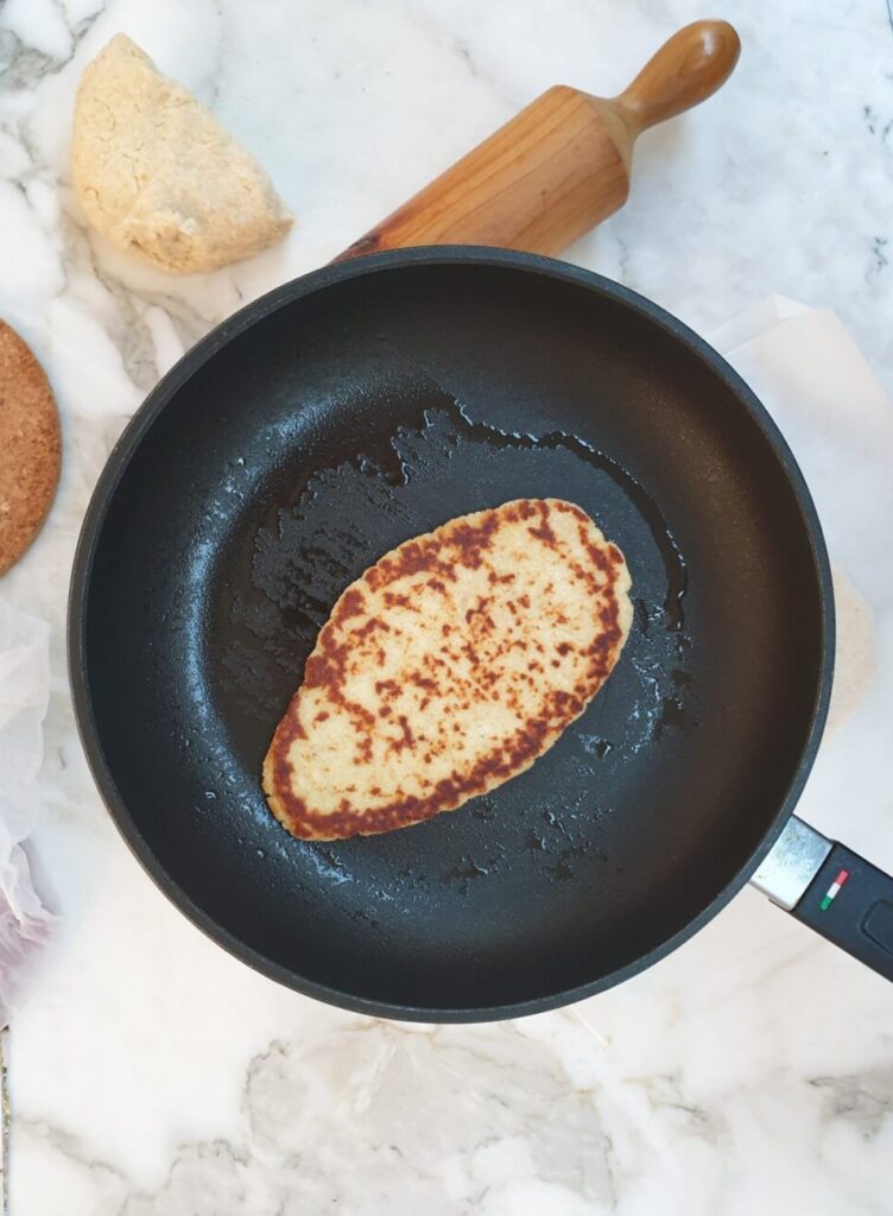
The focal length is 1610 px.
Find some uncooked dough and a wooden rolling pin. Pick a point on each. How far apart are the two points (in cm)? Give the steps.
Uncooked dough: pixel (166, 168), depth ≈ 61.4 cm
Wooden rolling pin: pixel (558, 156), depth ≈ 62.1 cm
Gap in the image plane ≈ 15.0 cm
Depth gap = 62.1 − 61.4 = 0.7 cm
Total distance = √(gap in the image plane² + depth gap²) = √(15.0² + 0.7²) = 15.0 cm
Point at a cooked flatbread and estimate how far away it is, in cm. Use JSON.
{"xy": [450, 670], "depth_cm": 64.2}
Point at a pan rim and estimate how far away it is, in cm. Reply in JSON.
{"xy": [170, 392], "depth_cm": 59.3}
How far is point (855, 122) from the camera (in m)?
0.672
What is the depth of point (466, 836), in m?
0.653
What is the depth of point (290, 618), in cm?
64.6
